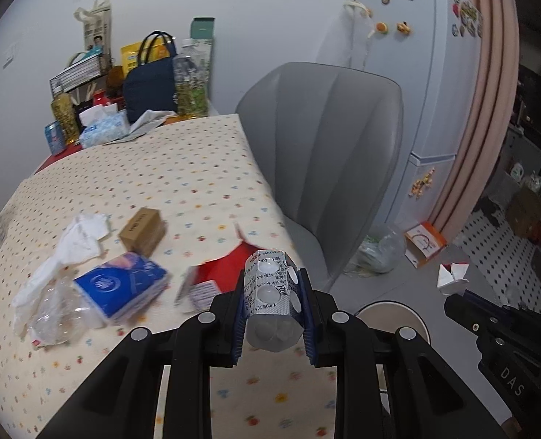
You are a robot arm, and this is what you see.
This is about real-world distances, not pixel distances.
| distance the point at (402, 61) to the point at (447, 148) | 481 millimetres. |
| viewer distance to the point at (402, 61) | 641 millimetres. |
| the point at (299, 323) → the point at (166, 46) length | 805 millimetres. |
